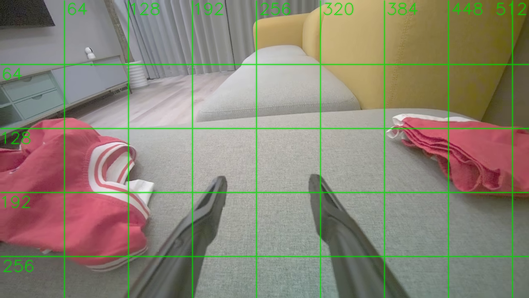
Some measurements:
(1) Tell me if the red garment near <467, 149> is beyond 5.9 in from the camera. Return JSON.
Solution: {"value": true}
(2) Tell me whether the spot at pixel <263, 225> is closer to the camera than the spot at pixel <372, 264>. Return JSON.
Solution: {"value": false}
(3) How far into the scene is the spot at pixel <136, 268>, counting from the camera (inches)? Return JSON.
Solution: {"value_in": 7.1}
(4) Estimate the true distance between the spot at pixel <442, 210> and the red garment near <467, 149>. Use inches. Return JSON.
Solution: {"value_in": 2.6}
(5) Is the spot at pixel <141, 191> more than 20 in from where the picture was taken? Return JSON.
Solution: {"value": false}
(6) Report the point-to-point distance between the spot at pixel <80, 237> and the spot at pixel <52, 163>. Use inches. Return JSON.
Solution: {"value_in": 3.3}
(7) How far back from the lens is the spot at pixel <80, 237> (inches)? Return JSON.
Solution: {"value_in": 6.3}
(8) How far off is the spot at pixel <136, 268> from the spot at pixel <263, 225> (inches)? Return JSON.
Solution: {"value_in": 4.7}
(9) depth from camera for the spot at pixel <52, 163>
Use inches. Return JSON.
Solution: {"value_in": 7.4}
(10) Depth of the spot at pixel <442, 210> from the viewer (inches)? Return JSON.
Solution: {"value_in": 7.7}
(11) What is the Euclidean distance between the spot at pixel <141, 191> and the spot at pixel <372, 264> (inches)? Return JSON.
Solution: {"value_in": 10.2}
